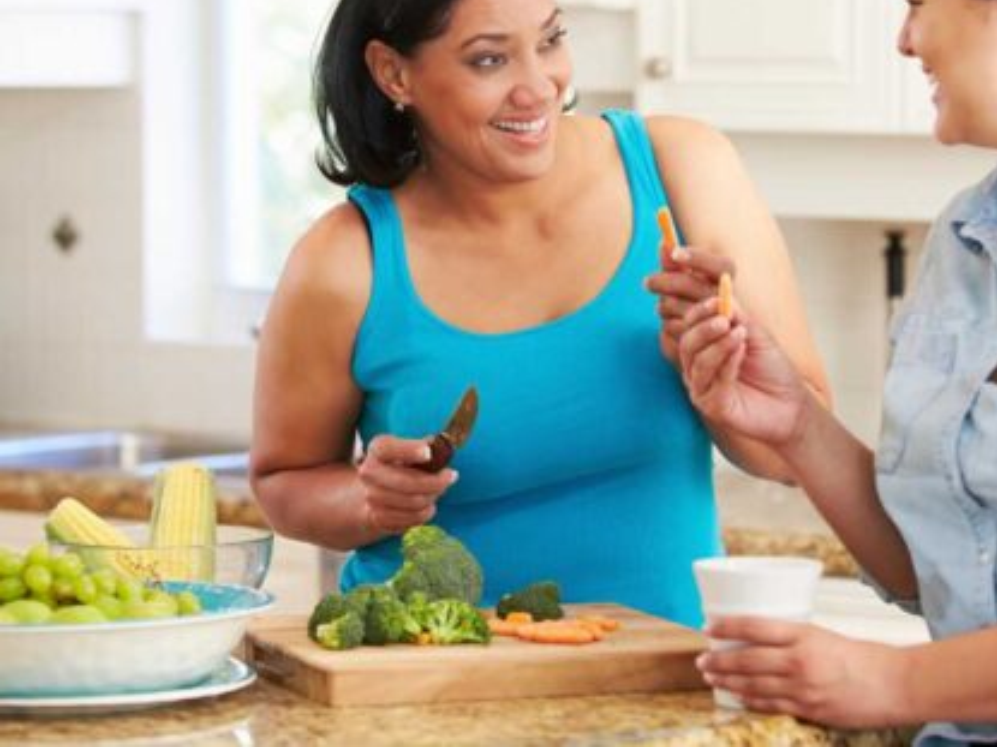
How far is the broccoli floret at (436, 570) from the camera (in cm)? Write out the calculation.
Edges: (390, 581), (482, 580)
True span: about 7.0 cm
Span in the image = sqrt((482 - 390)^2 + (581 - 580)^2) = 92 px
Focal length: about 3580 px
Distance = focal length * true span / span in the image = 3580 * 7.0 / 92 = 272.4 cm
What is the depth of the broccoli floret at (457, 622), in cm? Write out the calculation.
Edges: (424, 623), (488, 623)
True span: about 4.7 cm
Span in the image = 488 - 424 = 64 px
Distance = focal length * true span / span in the image = 3580 * 4.7 / 64 = 262.9 cm
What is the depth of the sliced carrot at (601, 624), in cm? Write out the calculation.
Edges: (577, 619), (618, 628)
True span: about 3.1 cm
Span in the image = sqrt((618 - 577)^2 + (628 - 619)^2) = 42 px
Distance = focal length * true span / span in the image = 3580 * 3.1 / 42 = 264.2 cm
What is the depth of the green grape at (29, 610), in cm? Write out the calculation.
Edges: (0, 611), (52, 611)
True span: about 3.7 cm
Span in the image = 52 - 0 = 52 px
Distance = focal length * true span / span in the image = 3580 * 3.7 / 52 = 254.7 cm
